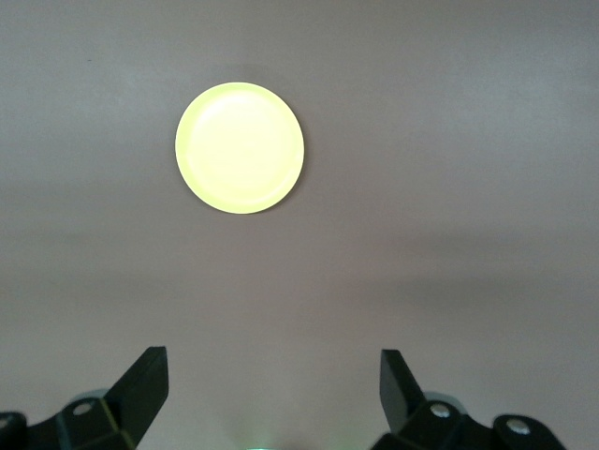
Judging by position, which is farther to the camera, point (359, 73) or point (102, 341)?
point (102, 341)

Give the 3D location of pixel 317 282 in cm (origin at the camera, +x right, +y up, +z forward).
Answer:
(2.5, -8.9, 57.8)

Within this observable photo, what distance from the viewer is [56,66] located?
20.29 inches

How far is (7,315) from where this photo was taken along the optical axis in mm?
598

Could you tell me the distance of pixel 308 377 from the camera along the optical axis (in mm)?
615

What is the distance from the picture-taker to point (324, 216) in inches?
21.88

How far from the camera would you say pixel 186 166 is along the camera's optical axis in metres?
0.53

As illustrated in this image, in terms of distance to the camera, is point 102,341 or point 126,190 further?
point 102,341

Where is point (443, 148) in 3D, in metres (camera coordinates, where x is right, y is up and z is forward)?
(0.208, 0.115, 0.532)

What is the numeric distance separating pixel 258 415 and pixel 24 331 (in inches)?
16.61

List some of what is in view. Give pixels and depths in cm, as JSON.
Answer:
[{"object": "yellow plate", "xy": [240, 148], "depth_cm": 53.1}]

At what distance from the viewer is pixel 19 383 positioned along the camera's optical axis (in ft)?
2.05

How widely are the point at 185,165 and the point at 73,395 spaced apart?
460 millimetres

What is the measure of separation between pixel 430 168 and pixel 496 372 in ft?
1.20

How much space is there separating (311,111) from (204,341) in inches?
16.06

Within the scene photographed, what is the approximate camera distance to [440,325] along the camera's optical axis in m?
0.59

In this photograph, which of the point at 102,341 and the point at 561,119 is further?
the point at 102,341

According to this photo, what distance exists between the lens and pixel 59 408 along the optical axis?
63.5 centimetres
